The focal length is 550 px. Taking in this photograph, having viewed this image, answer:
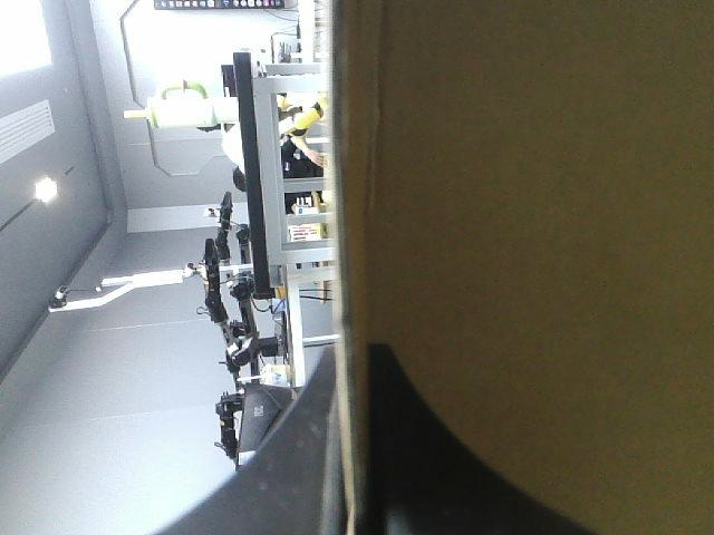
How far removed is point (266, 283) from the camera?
210.0 cm

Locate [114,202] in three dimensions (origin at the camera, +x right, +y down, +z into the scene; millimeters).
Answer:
(-2365, -376, 5512)

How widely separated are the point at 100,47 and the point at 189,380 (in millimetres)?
3280

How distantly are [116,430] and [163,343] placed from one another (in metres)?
0.848

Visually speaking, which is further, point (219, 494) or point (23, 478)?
point (23, 478)

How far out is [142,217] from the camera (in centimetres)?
575.3

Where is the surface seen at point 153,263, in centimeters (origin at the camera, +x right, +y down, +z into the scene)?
(-191.9, 22.8, 533.5)

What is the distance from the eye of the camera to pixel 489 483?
0.068 meters

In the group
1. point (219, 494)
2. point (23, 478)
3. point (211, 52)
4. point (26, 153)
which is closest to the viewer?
point (219, 494)

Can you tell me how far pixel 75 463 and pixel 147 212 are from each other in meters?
3.043

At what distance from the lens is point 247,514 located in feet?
0.203

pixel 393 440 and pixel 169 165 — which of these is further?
pixel 169 165

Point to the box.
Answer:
[534, 200]

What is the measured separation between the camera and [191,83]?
2.104 metres

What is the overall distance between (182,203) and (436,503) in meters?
6.135

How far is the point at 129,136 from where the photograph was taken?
549.7 centimetres

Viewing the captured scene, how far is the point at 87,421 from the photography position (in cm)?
350.3

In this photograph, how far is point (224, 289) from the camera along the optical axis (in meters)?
2.427
